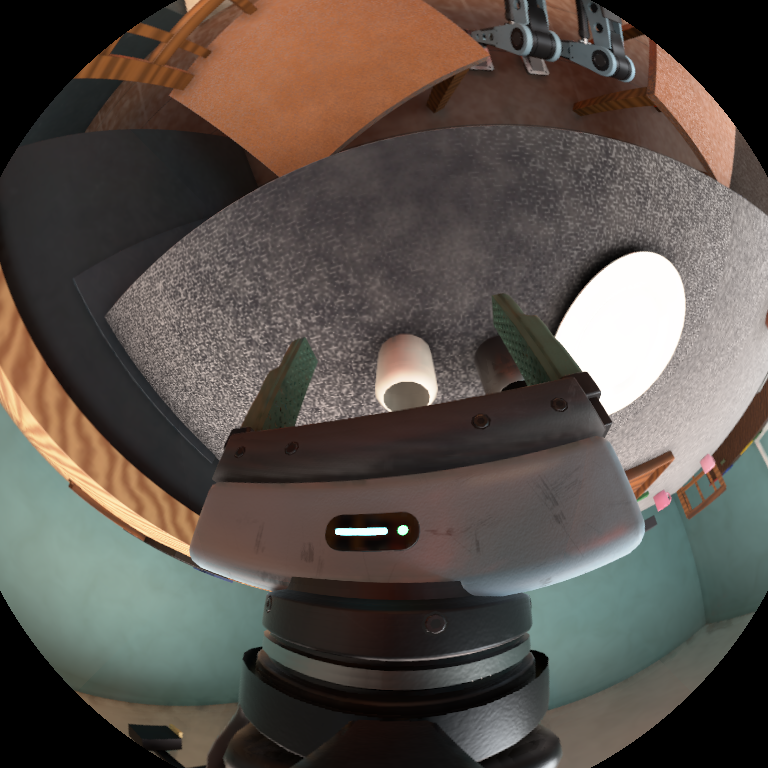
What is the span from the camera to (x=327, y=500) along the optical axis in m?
0.053

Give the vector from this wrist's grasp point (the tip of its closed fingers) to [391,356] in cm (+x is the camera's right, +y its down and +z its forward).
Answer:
(-0.2, 0.8, 8.4)

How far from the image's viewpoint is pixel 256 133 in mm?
302

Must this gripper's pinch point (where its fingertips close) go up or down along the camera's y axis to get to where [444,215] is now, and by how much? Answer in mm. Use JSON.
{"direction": "up", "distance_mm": 107}

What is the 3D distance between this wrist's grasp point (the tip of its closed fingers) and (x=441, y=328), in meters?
0.119

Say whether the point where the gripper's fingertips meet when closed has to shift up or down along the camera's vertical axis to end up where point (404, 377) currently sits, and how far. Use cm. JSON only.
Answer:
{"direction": "down", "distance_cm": 2.7}

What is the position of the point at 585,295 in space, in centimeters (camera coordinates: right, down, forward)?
(20.0, -8.8, 19.7)

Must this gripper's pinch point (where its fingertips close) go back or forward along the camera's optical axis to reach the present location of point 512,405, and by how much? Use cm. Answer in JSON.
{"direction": "back", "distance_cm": 9.0}

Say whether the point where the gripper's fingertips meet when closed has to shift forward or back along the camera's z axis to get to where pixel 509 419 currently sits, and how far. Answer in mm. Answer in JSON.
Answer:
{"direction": "back", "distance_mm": 93}

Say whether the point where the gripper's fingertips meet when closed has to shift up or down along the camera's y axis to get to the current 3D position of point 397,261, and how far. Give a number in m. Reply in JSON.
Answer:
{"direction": "up", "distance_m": 0.075}

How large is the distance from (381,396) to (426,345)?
7.3 cm

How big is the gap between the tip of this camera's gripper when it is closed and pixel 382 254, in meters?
0.100

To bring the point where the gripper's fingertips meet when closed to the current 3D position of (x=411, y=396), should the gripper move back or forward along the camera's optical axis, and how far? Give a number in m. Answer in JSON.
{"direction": "forward", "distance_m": 0.115}

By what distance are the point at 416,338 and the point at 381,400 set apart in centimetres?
7.2

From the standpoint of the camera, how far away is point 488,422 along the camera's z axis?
0.057m

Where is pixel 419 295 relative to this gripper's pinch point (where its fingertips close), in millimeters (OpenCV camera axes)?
(25, -50, 84)

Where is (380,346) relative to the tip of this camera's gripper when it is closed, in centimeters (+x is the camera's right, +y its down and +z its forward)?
(-1.2, -0.7, 12.3)

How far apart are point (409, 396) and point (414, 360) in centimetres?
5.4

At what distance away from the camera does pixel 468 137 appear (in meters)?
0.134

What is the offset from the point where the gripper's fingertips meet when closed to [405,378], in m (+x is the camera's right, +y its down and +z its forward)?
(0.009, 0.028, 0.064)
